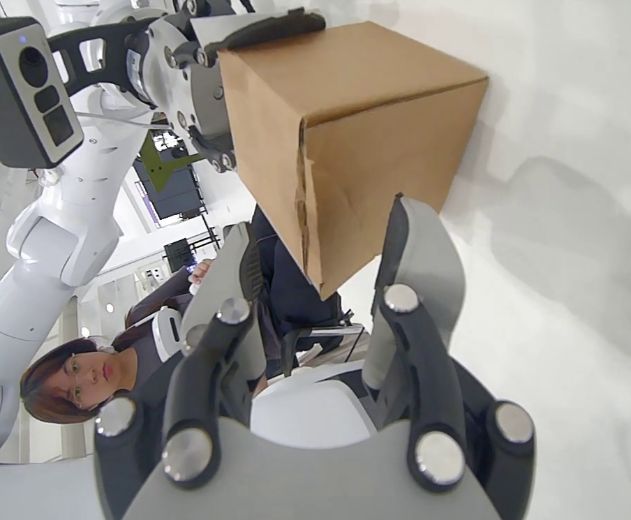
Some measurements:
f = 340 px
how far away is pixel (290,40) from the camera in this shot 135 mm
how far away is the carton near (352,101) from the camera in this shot 100 mm
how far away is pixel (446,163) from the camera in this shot 143 mm
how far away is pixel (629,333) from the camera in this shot 113 mm
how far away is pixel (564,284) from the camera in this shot 130 mm
